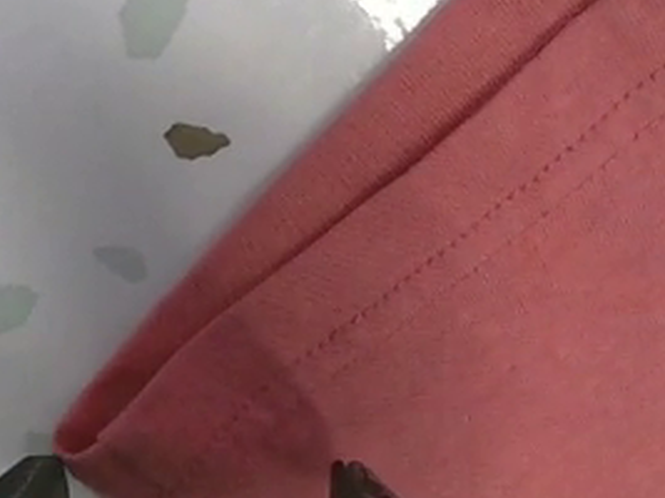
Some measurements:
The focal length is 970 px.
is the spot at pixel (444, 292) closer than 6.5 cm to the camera no
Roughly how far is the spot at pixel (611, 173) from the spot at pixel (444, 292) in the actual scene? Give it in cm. Just about 3.0 cm.
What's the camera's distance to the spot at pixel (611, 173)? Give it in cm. That's 15.0 cm.
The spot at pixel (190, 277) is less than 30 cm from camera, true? yes
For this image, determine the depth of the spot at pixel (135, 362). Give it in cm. About 14.7 cm from the camera.
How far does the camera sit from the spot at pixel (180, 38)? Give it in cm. Approximately 13.4 cm.
